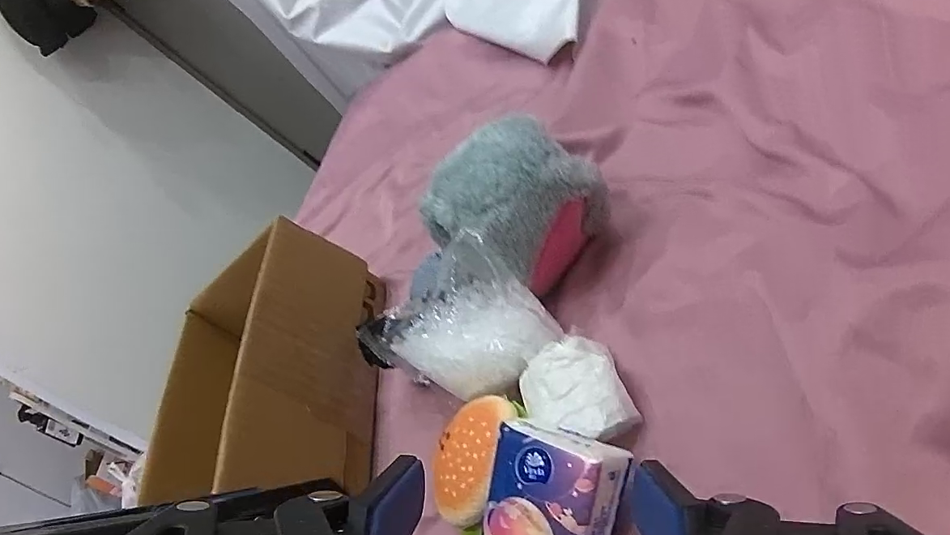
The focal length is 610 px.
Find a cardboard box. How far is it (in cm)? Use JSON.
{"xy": [270, 391], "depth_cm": 30.2}
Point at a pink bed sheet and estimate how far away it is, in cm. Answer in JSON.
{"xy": [859, 95], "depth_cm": 22.9}
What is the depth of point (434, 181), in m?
0.279
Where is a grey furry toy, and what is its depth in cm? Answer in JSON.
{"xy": [535, 201], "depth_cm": 25.3}
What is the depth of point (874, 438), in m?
0.155
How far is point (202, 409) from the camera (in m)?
0.412
